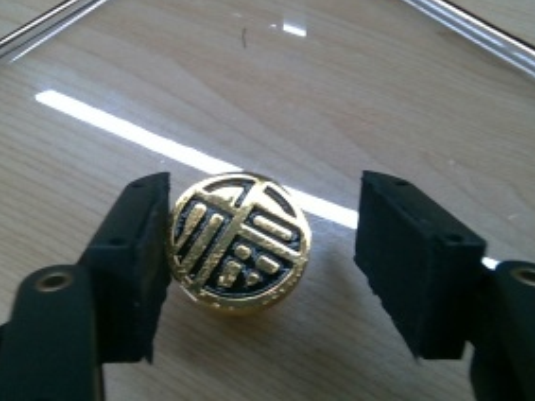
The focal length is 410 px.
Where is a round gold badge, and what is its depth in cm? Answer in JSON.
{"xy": [241, 235], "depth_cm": 9.0}
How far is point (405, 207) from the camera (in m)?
0.079
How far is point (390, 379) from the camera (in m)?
0.105
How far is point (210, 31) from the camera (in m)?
0.162
